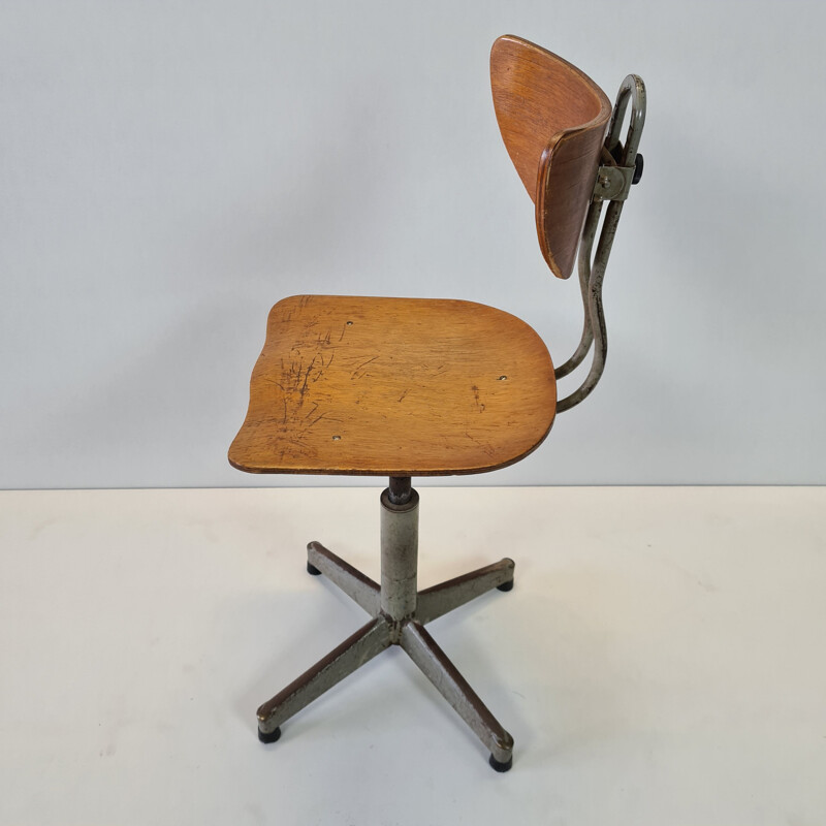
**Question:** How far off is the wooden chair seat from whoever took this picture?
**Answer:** 1.61 meters

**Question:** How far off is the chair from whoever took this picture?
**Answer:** 1.64 meters

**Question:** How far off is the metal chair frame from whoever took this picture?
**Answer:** 1.73 meters

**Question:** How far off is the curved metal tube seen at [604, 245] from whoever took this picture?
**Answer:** 1.56 meters

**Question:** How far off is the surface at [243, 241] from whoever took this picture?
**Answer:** 1.99 meters

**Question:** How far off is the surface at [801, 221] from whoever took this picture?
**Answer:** 2.00 meters

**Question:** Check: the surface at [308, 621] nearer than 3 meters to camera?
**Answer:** yes

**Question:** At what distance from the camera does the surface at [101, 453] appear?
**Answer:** 2.16 meters

